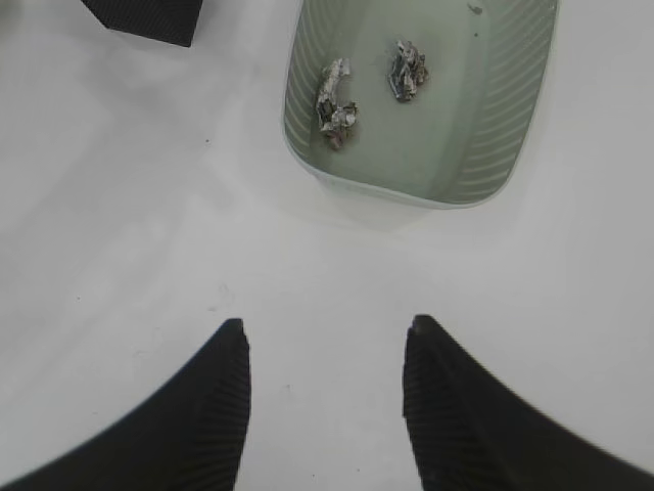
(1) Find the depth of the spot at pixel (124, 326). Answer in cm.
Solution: It's roughly 38.6 centimetres from the lens.
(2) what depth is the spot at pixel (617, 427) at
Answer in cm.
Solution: Maybe 38.2 centimetres.
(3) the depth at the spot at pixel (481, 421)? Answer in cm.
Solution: It's 7.5 centimetres away.
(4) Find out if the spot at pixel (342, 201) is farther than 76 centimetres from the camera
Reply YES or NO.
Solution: NO
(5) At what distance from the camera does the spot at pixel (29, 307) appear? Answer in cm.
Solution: Close to 38.7 centimetres.
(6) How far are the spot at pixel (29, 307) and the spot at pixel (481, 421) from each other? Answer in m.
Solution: My estimate is 0.402 metres.
